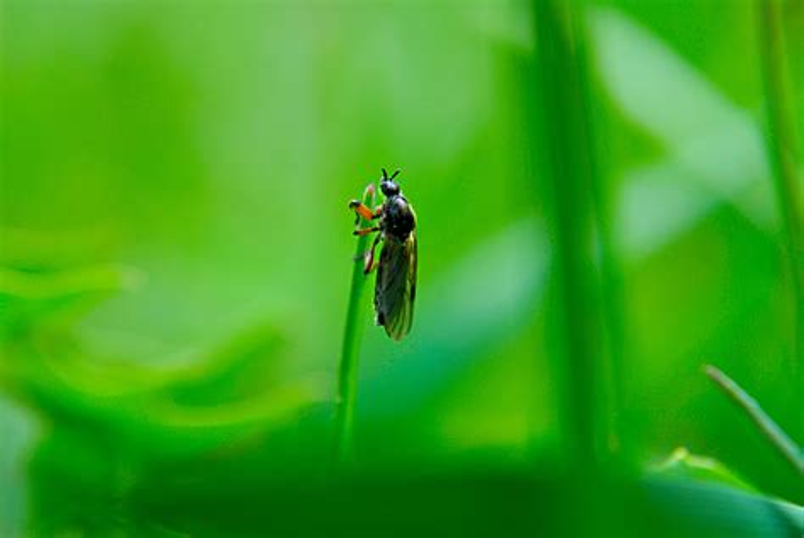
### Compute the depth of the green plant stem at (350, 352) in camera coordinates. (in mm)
90mm.

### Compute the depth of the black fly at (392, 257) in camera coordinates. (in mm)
123mm.

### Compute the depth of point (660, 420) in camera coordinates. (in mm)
132mm.

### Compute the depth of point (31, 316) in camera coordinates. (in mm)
108mm.

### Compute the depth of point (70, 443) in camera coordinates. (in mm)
112mm.

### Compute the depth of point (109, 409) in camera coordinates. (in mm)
109mm.

